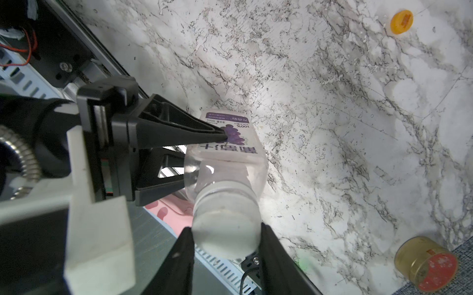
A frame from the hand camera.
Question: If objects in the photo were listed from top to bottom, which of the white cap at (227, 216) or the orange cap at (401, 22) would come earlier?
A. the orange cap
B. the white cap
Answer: A

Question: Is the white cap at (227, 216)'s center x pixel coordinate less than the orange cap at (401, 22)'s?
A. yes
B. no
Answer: A

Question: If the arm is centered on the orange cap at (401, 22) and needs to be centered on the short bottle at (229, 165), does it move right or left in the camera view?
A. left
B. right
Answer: A

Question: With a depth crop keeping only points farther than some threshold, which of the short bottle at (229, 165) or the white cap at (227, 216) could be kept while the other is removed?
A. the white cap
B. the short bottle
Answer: B

